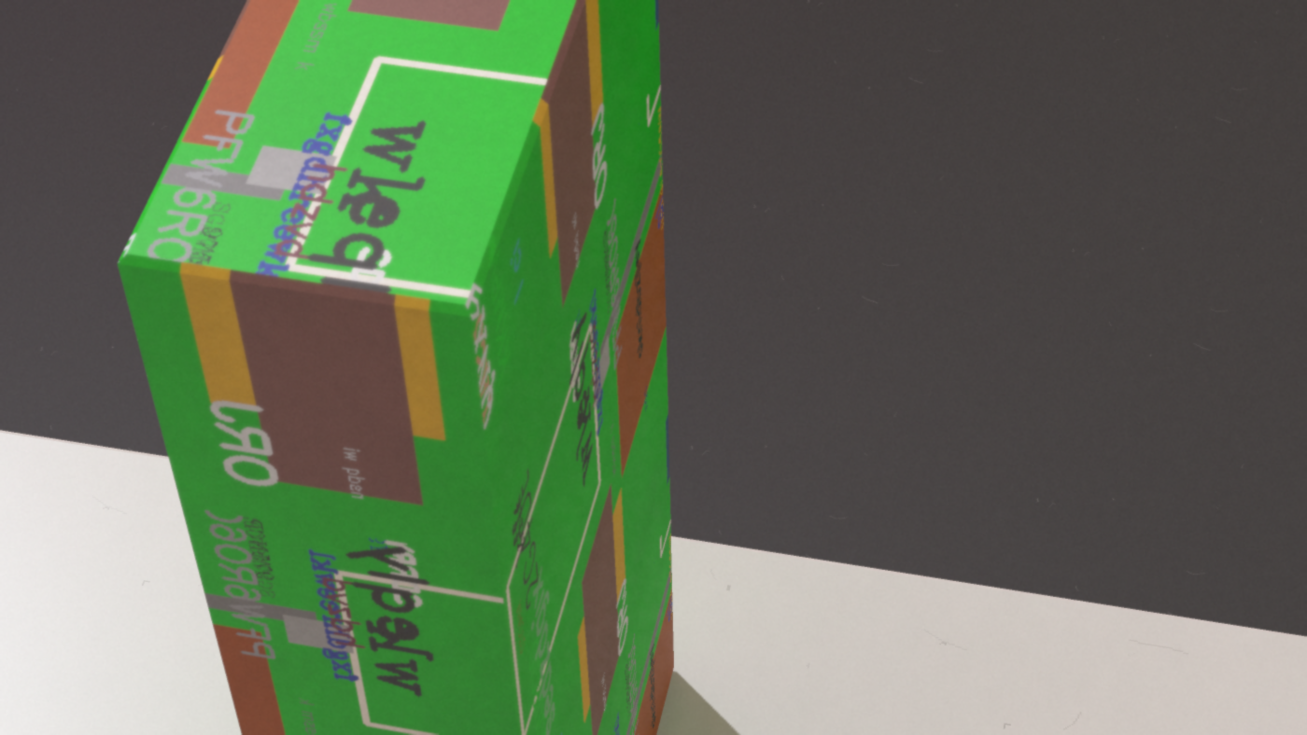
Measured from the camera, the closer of the point at (813, 695) and the point at (755, 32) is the point at (813, 695).
The point at (723, 350) sits 1.40 m from the camera.
Between the point at (417, 325) and the point at (671, 418), the distance is 1.12 m.
The point at (652, 707) is at a depth of 0.41 m.
The z-distance from the camera to the point at (671, 418) is 1.37 m.
In the real scene, the point at (652, 707) and the point at (755, 32) are separated by 1.19 m, point to point.
